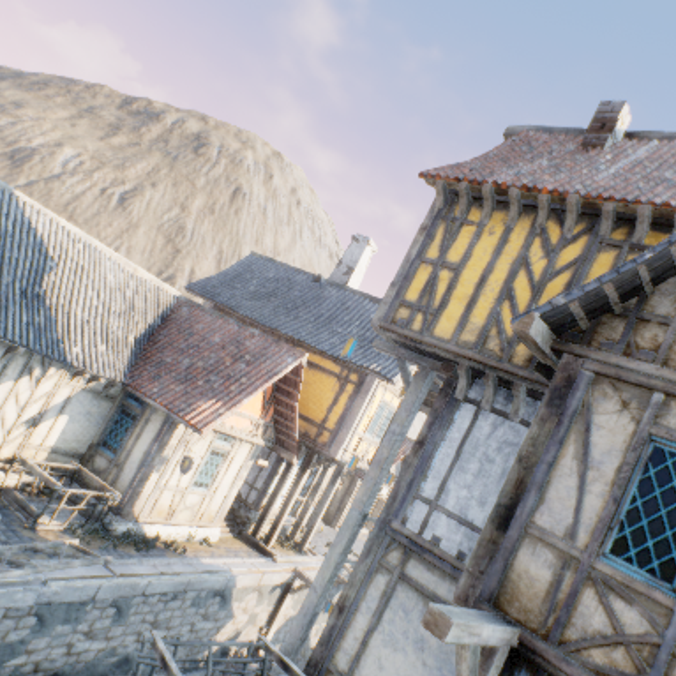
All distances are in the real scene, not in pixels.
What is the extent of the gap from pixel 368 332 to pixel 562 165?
36.3 ft

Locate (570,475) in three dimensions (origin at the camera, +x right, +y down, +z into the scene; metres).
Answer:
(2.48, 1.46, 5.89)

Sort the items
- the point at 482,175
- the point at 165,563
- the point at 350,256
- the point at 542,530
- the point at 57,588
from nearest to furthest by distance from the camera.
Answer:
the point at 542,530, the point at 482,175, the point at 57,588, the point at 165,563, the point at 350,256

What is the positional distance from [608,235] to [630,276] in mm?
2957

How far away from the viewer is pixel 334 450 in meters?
18.6

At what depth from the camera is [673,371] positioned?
5.68 meters

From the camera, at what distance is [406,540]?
9026 millimetres

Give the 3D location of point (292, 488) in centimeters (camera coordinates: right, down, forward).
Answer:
(-155, 519, 1948)

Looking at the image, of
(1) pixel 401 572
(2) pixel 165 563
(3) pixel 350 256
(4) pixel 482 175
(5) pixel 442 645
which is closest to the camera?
(5) pixel 442 645

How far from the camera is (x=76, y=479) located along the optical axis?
15.5 meters

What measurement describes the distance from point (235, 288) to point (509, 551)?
1878 centimetres

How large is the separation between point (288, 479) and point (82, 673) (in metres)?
8.82

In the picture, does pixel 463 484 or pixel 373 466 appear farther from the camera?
pixel 373 466

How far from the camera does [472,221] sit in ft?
33.1

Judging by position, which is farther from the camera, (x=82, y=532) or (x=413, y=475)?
(x=82, y=532)

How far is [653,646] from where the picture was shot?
4872 millimetres

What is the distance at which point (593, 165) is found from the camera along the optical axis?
1004 centimetres

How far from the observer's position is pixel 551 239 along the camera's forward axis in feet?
30.0

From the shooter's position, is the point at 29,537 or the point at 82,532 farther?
the point at 82,532

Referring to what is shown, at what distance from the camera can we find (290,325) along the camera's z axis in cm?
2095

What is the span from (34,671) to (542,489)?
1071 centimetres

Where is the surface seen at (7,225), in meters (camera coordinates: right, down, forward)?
(-7.67, -2.63, 13.46)

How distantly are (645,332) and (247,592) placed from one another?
14.5 m
